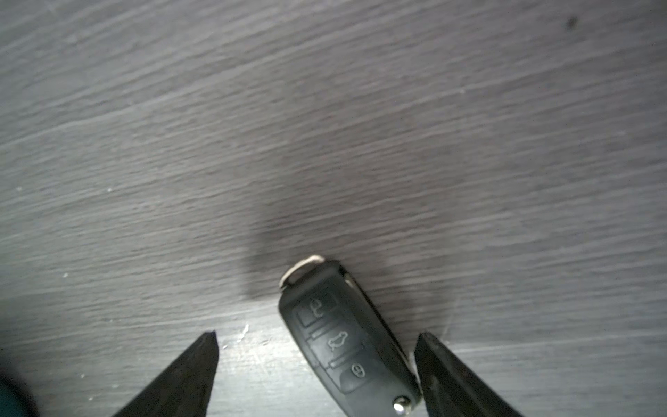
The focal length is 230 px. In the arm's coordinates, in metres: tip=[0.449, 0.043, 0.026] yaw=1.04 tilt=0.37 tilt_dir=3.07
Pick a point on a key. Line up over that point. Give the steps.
Key: at (339, 343)
Going straight down, the gripper lands at: (325, 343)
Gap right in the image ~ 0.006 m
Gap up in the image ~ 0.004 m
Image right, in the arm's axes = (cos(yaw), sin(yaw)) = (cos(1.04), sin(1.04)) = (0.506, 0.862)
Image up, in the arm's axes = (-sin(yaw), cos(yaw)) = (-0.862, 0.506)
Move = gap right * image right + gap up * image up = 0.006 * (0.506, 0.862) + 0.004 * (-0.862, 0.506) = (0.000, 0.007) m
New position = tip + move = (0.449, 0.043) + (0.000, 0.007) = (0.449, 0.050) m
Distance to move = sqrt(0.000**2 + 0.007**2) = 0.007 m
Lined up to begin with (within 0.02 m)? 0.007 < 0.02, so yes
